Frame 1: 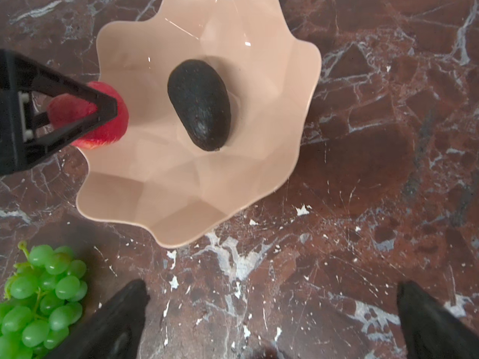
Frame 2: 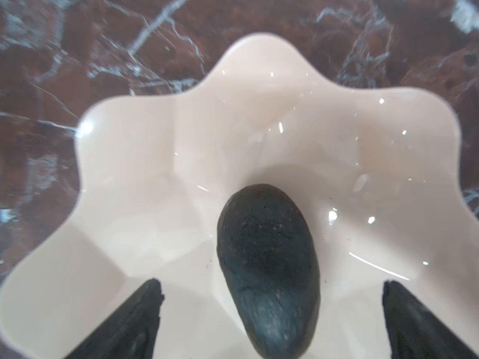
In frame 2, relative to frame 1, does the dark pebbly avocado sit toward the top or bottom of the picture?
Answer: bottom
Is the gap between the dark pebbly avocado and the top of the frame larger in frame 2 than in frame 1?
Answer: yes
